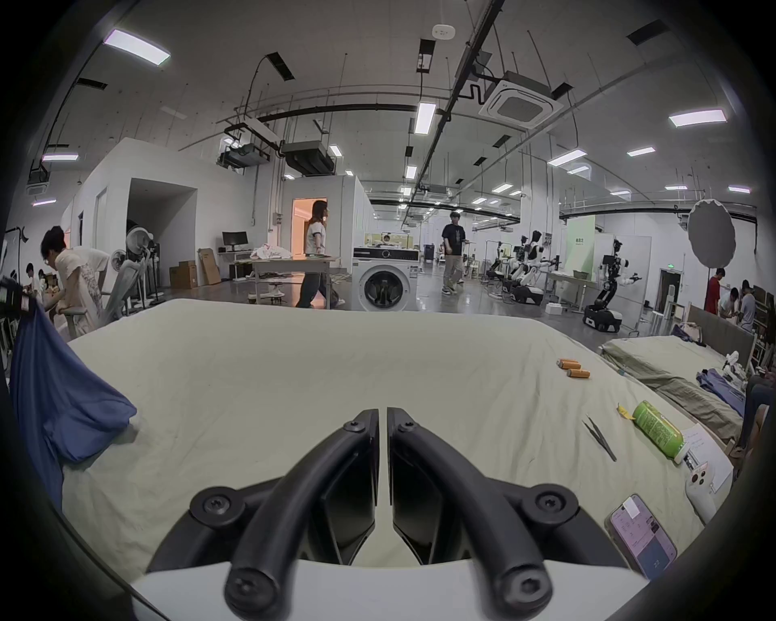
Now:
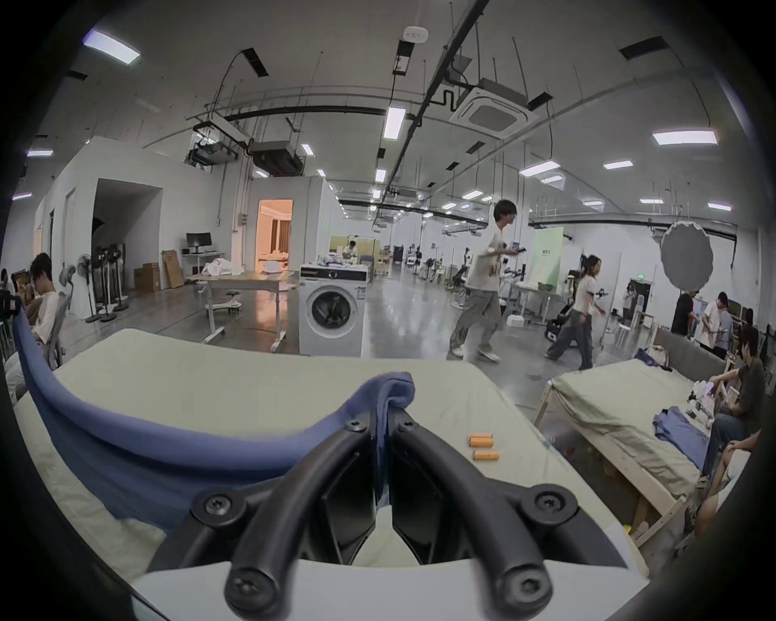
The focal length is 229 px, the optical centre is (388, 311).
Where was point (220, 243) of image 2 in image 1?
[255, 242]
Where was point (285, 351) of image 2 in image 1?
hidden
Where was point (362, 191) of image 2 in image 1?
[391, 190]
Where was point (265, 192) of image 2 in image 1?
[299, 191]
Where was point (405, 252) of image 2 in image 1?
[436, 250]
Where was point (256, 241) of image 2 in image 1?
[291, 240]
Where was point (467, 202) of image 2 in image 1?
[496, 197]
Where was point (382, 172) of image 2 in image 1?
[413, 169]
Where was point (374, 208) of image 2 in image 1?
[403, 206]
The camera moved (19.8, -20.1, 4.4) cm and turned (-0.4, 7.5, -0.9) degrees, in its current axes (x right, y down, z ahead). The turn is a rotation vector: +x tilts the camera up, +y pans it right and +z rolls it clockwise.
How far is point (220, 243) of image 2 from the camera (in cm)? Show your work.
In image 1: (255, 242)
Lens distortion: too large to triangulate
Estimated depth: about 522.2 cm
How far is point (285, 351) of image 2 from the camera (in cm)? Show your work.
In image 1: hidden, so can't triangulate
Estimated depth: about 208.8 cm
